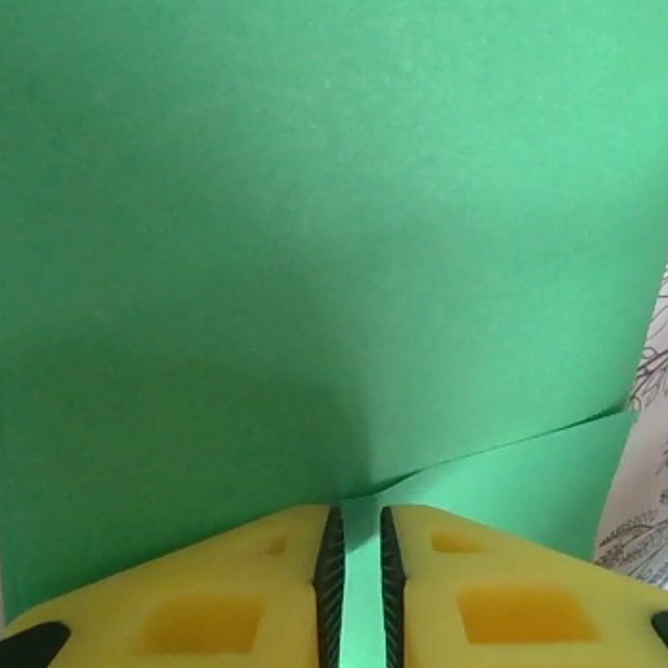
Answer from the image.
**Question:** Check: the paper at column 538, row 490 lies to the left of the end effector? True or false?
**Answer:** False.

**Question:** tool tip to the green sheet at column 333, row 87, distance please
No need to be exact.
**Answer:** 2 inches.

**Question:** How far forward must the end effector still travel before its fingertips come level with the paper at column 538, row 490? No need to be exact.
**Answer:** 1 inch.

